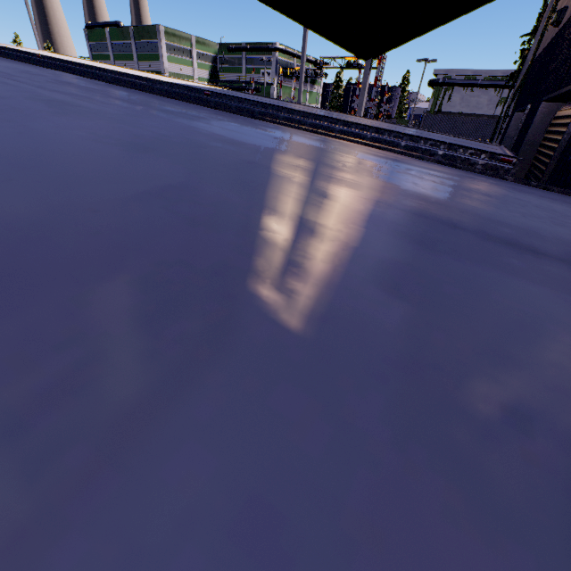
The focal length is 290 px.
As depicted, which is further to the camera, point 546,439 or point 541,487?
point 546,439

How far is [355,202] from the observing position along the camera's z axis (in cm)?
83

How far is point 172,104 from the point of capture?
88.5 inches

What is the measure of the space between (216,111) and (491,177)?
2.09 meters

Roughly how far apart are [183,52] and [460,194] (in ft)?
260

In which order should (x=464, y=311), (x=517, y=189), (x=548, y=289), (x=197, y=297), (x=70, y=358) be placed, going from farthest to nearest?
(x=517, y=189) → (x=548, y=289) → (x=464, y=311) → (x=197, y=297) → (x=70, y=358)

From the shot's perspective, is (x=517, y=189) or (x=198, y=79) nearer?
(x=517, y=189)

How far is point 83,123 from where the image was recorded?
1141 mm

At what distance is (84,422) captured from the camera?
0.22 meters

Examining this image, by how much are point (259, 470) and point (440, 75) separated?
207 feet

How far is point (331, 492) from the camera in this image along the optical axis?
0.21 meters

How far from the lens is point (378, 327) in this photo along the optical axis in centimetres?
38

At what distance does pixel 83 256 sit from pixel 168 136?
1.01m

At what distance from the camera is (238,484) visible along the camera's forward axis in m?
0.21

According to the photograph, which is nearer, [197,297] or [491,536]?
[491,536]

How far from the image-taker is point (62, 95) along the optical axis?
1721mm

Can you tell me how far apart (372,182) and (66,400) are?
3.62 feet

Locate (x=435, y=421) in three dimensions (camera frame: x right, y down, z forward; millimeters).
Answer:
(144, 130, 273)

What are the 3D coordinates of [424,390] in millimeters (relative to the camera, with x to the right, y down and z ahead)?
(147, 111, 302)

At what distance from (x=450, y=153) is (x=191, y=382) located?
4.43m

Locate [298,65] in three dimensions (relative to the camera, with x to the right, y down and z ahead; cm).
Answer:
(312, -5301, 6881)

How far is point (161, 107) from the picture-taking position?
199 centimetres

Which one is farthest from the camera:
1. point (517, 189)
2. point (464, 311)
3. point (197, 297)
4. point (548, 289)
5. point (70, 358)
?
point (517, 189)
